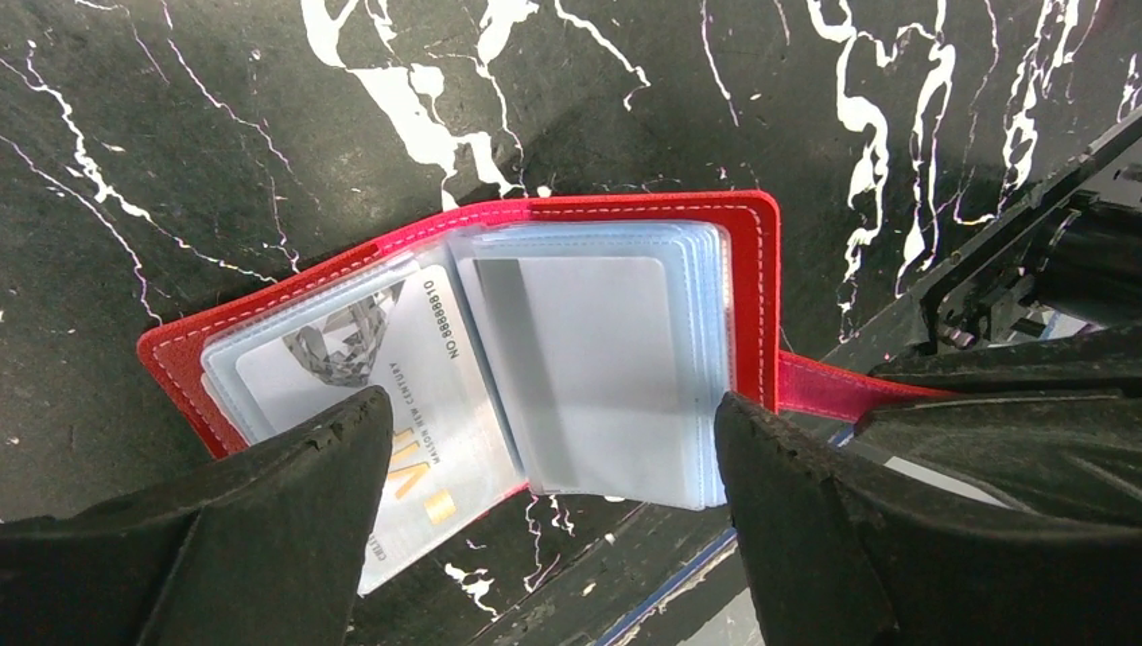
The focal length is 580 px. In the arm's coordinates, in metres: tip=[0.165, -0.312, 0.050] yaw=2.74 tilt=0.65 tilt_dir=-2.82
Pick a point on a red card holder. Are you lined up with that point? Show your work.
Red card holder: pixel (613, 222)
Spot straight below the gripper: (522, 369)
Error right in the picture ≈ 0.017 m
Error up in the picture ≈ 0.043 m
Picture right, in the arm's axes = (cos(yaw), sin(yaw)) = (cos(2.74), sin(2.74)) = (-0.920, 0.391)
Picture up, in the arm's axes = (-sin(yaw), cos(yaw)) = (-0.391, -0.920)
Move = error right × picture right + error up × picture up = 0.017 × (-0.920, 0.391) + 0.043 × (-0.391, -0.920) = (-0.032, -0.033) m
Goal = tip + move = (0.165, -0.312) + (-0.032, -0.033) = (0.133, -0.345) m
Length of the move = √((-0.032)² + (-0.033)²) = 0.046 m
Lined up (within 0.02 m)? 0.046 ≥ 0.02, so no
